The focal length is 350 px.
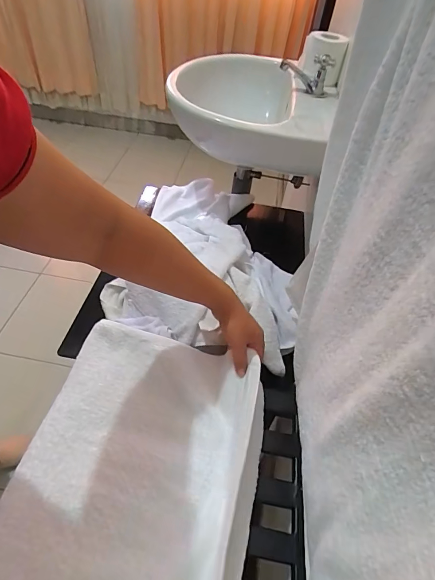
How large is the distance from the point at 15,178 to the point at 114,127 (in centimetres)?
244.9

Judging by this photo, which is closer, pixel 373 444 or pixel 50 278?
pixel 373 444

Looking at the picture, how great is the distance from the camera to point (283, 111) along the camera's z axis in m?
0.911

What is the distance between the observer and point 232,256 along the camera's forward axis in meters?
0.687

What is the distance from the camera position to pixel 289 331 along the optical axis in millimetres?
711

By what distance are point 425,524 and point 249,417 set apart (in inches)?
12.74

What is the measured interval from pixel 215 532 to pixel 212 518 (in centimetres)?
1.5

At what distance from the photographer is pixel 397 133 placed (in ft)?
1.052

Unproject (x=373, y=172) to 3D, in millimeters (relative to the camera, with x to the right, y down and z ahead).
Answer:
(170, -129, 380)

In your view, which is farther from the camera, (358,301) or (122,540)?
(122,540)

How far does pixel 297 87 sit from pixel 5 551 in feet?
3.351

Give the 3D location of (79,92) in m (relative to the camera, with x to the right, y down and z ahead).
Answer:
(-0.907, -1.296, 2.205)

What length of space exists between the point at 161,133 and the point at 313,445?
7.562 ft

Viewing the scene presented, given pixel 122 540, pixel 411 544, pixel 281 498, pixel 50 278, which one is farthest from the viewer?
pixel 50 278

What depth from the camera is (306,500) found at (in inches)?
16.45

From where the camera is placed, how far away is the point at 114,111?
2.270 metres

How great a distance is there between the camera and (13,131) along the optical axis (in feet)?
0.722

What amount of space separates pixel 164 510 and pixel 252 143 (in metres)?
0.664

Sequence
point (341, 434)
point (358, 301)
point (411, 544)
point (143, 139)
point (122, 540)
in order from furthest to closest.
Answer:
point (143, 139) > point (122, 540) > point (358, 301) > point (341, 434) > point (411, 544)

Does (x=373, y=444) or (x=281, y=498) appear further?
(x=281, y=498)

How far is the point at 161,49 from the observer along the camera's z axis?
1905mm

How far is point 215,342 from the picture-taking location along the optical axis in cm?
61.4

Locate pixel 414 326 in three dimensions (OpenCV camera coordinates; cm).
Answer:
(12.8, 2.3, 23.1)
